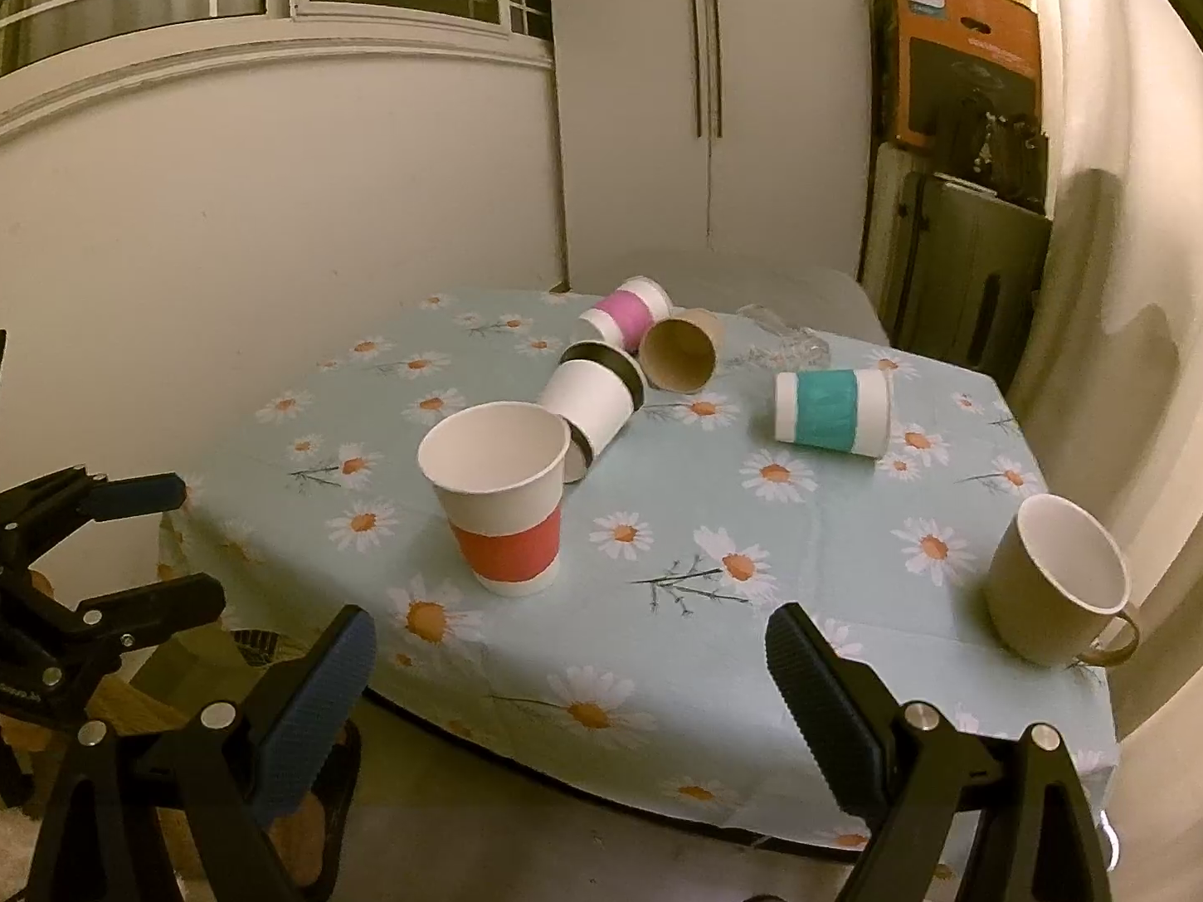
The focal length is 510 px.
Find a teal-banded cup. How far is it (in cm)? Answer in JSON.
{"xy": [833, 407], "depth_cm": 33.3}
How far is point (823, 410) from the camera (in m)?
0.34
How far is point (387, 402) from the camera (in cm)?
46.9
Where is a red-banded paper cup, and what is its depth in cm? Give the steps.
Location: (492, 460)
Edge pixels: (480, 582), (498, 402)
Span in the image = √((498 − 480)² + (582 − 402)²) = 181 px
Real span ≈ 10.0 cm
Distance = focal length × real span ÷ span in the image = 510 × 10.0 ÷ 181 = 28.2 cm
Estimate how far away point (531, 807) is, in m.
0.53
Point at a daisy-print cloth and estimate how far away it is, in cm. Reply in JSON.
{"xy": [625, 681], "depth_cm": 23.8}
